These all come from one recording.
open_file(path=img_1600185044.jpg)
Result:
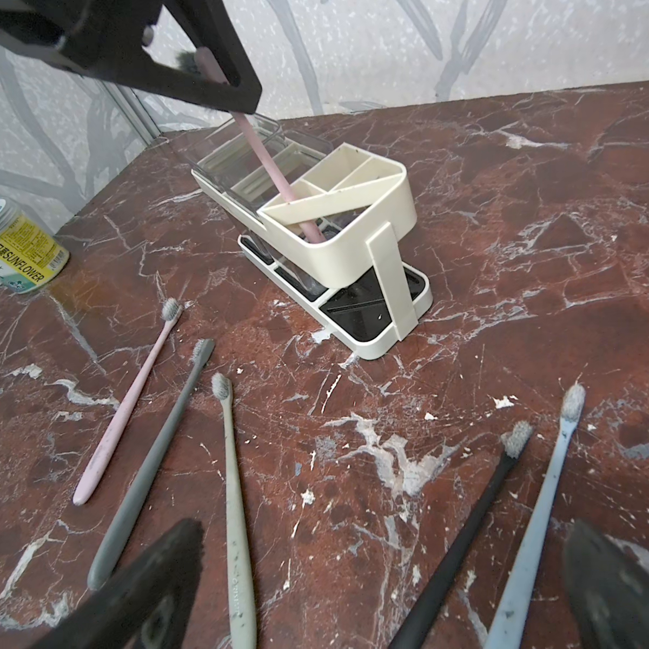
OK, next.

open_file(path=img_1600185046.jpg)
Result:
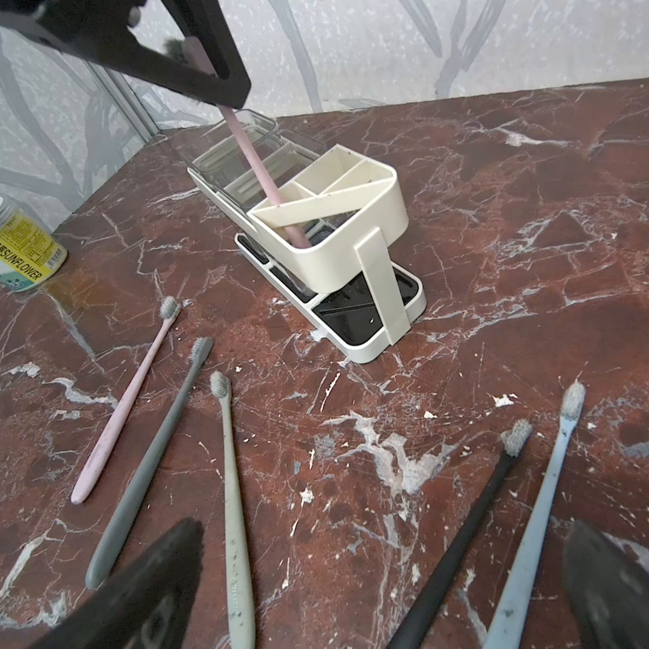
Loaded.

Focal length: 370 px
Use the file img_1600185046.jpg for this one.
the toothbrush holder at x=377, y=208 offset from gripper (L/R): 3 mm left
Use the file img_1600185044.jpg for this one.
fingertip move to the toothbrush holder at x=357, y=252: 15 mm left, 26 mm up, 154 mm forward
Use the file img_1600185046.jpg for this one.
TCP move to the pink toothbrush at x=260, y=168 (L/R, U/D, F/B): 74 mm left, 69 mm up, 175 mm forward
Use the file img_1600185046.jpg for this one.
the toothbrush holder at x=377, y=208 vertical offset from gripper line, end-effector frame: 49 mm up
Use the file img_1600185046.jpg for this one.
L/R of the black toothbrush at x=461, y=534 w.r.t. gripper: right
